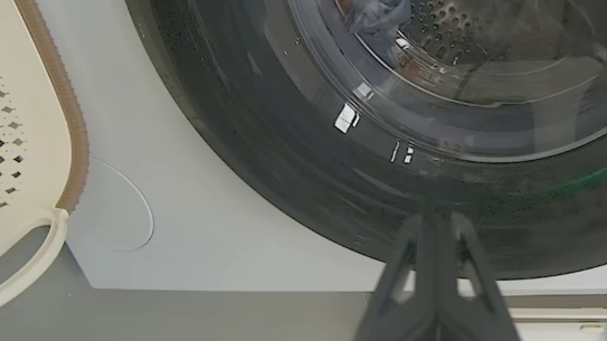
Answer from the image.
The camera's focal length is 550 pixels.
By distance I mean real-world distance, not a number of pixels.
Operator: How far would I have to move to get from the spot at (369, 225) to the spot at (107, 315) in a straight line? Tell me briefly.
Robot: ~378 mm
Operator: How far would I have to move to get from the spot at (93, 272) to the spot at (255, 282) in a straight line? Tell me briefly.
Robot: ~168 mm
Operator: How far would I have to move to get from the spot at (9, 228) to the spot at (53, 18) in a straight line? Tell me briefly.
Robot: ~150 mm
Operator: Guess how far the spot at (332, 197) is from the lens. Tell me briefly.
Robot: Estimated at 401 mm.
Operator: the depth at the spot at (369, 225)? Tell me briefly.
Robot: Roughly 405 mm.
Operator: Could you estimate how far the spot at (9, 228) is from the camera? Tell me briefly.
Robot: Maybe 415 mm.
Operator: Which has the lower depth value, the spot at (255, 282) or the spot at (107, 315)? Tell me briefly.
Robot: The nearer one is the spot at (255, 282).
